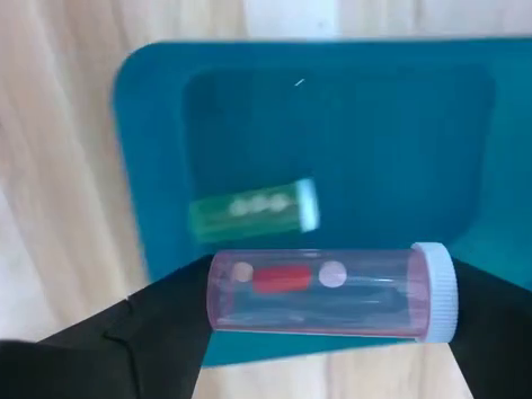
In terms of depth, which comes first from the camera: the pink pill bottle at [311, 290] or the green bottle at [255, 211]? The pink pill bottle is nearer.
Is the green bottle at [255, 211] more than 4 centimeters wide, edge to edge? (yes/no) No
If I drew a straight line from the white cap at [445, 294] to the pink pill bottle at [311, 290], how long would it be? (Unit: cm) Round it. Around 3 centimeters, point to point.
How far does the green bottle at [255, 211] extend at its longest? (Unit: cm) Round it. Around 6 centimeters, longest side.
